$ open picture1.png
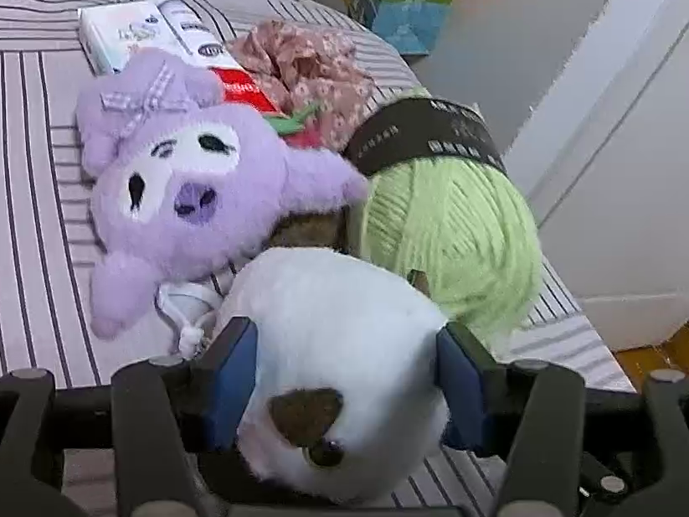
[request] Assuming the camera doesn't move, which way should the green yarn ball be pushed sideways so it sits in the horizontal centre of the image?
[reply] left
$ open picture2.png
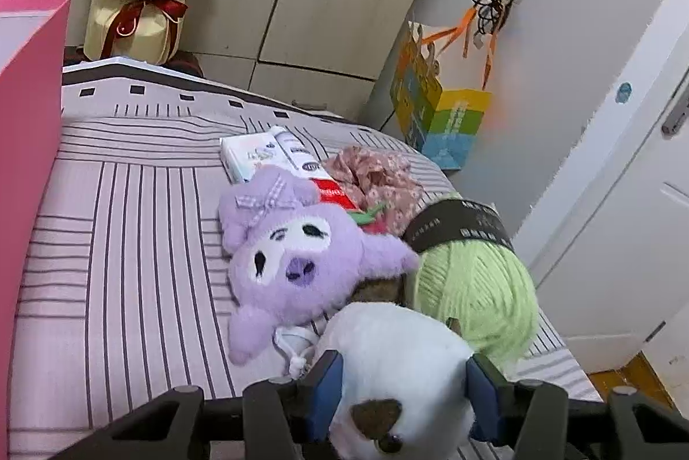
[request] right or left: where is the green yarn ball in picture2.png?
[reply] right
